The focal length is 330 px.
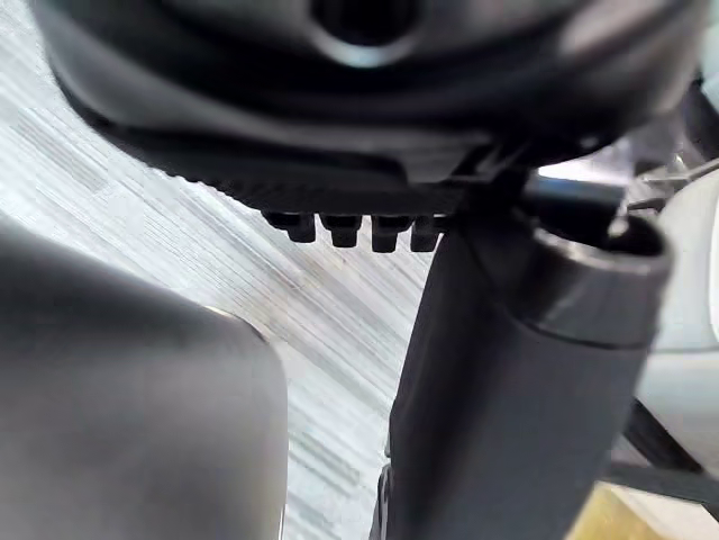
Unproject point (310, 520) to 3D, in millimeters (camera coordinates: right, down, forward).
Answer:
(-110, 401, 576)

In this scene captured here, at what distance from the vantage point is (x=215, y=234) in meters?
0.579

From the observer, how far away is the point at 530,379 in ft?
0.159

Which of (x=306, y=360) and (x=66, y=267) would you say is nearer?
(x=66, y=267)

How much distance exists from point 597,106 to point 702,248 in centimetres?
87.1

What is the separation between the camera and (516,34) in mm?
36

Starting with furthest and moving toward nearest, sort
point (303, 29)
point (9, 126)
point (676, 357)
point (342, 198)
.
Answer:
point (676, 357)
point (9, 126)
point (342, 198)
point (303, 29)

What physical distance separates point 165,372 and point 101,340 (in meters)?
0.033

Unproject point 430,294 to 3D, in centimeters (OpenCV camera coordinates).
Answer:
(1.2, 0.1, 6.9)

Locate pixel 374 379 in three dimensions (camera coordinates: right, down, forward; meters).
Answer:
(0.000, 0.185, 0.668)

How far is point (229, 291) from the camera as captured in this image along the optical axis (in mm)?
574

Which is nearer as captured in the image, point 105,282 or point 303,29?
point 303,29

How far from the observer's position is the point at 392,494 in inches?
2.83

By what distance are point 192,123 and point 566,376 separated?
0.063 meters

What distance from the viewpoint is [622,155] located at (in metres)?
0.046

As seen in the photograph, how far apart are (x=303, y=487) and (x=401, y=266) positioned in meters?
0.457

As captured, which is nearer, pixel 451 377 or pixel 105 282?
pixel 451 377

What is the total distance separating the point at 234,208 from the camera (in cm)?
59.7

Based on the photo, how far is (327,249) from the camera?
661mm

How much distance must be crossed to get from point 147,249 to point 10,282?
1.623 ft

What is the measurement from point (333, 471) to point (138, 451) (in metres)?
0.559

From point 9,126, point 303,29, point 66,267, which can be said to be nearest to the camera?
point 303,29

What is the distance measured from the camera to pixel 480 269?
53 mm
